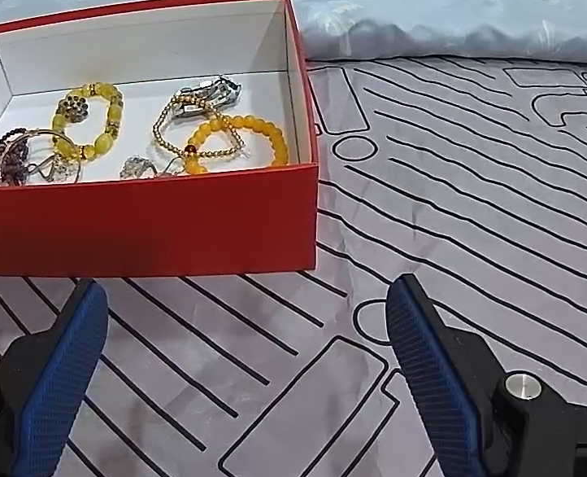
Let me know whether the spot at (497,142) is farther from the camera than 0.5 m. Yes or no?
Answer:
No
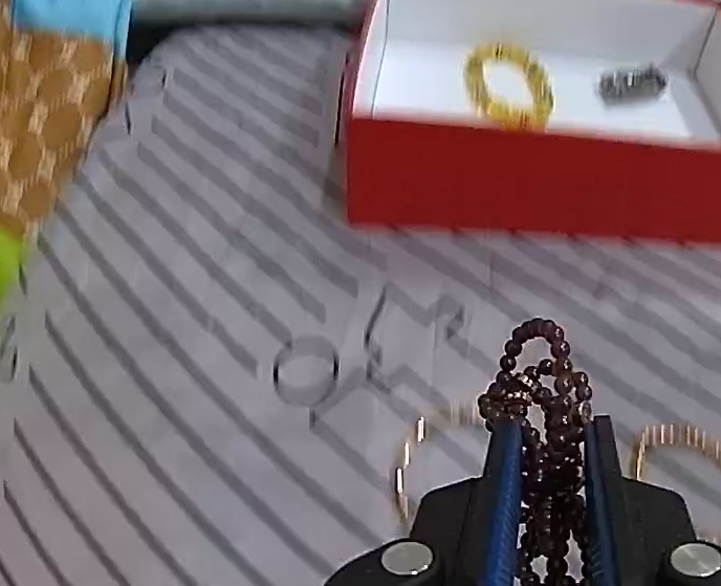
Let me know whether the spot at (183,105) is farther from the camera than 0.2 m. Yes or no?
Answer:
Yes
